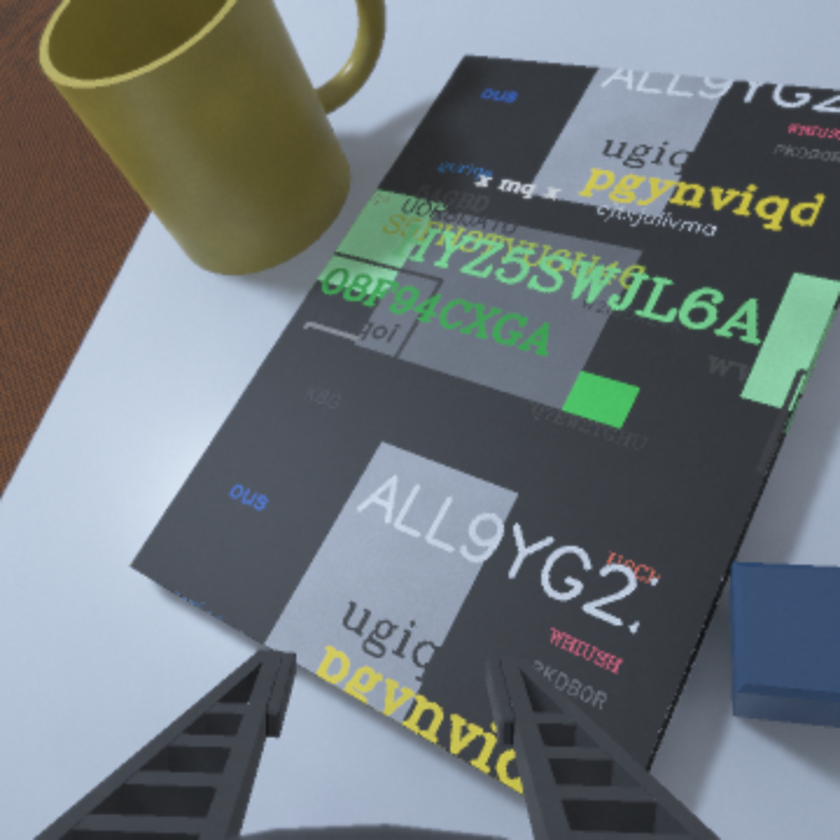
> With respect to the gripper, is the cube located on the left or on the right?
Right.
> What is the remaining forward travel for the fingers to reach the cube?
1.4 cm.
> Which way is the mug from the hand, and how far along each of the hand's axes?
Left by 5.3 cm, up by 11.2 cm and forward by 11.8 cm.
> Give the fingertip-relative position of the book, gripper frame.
Right by 3.8 cm, up by 3.6 cm and forward by 8.3 cm.
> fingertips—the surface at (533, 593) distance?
5.9 cm.
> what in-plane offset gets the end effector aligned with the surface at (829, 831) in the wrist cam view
Right by 8.7 cm and down by 4.1 cm.
